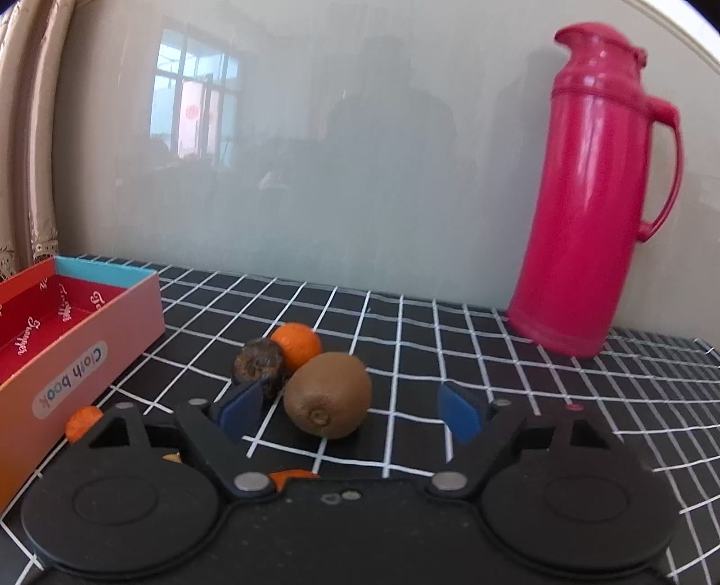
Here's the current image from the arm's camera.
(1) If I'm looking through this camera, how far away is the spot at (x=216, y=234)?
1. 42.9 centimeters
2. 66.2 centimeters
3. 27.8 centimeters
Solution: 1
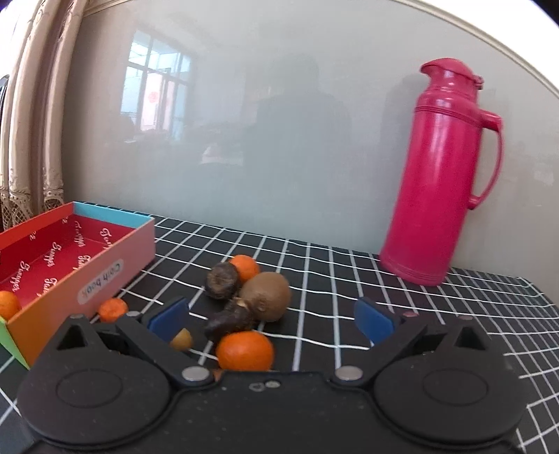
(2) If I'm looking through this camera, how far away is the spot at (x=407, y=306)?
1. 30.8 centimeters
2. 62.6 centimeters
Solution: 1
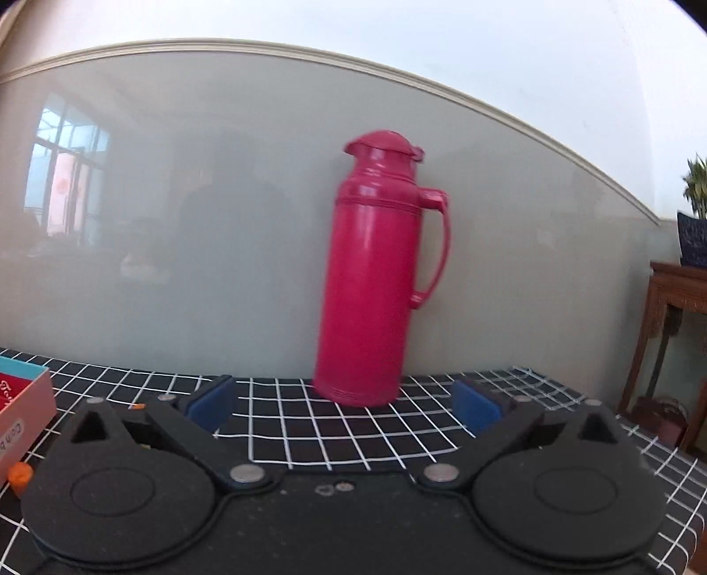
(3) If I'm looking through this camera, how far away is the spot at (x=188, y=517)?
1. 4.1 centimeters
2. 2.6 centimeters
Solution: 1
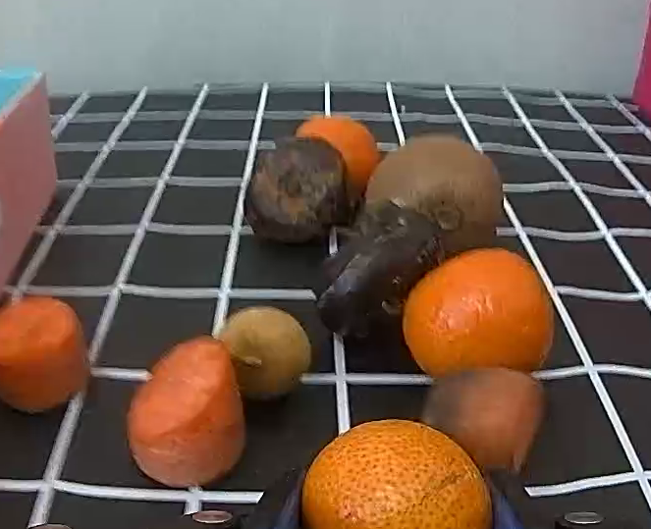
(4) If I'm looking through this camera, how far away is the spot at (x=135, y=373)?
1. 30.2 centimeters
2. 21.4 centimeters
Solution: 2
